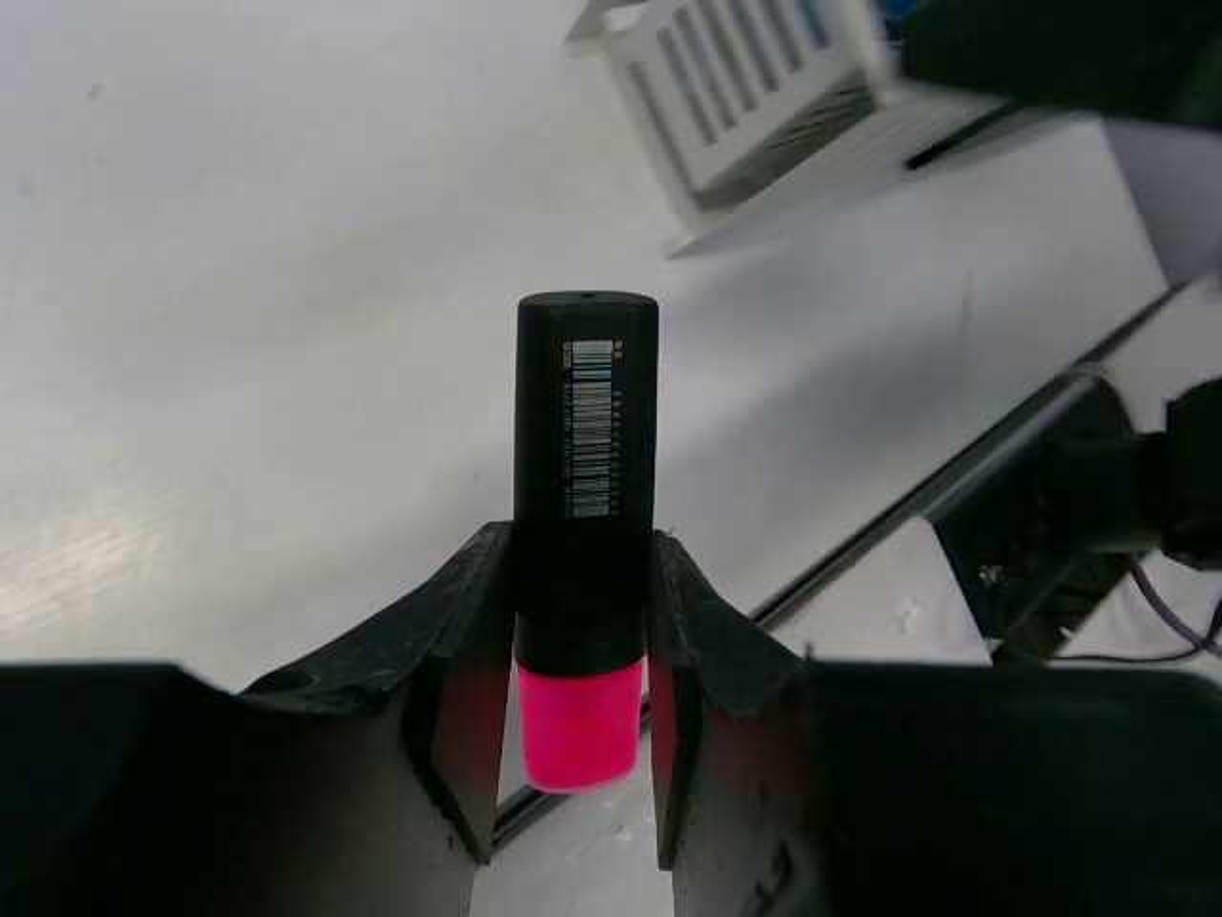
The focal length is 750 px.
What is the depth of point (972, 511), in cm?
39.8
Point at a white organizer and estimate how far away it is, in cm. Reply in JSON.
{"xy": [766, 104], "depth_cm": 27.5}
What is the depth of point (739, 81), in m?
0.280
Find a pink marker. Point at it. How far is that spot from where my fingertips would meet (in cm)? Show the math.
Where the fingertips would meet: at (580, 549), depth ~ 14.9 cm
Pink marker: at (587, 344), depth ~ 12.4 cm
Ahead = object depth - fingertip depth = 12.4 - 14.9 = -2.5 cm
Right of the fingertips ~ 0.2 cm
Down from the fingertips ~ -3.6 cm
Straight-line distance = sqrt(ahead**2 + right**2 + down**2) = sqrt((-2.5)**2 + 0.2**2 + (-3.6)**2) = 4.4 cm
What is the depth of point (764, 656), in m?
0.084
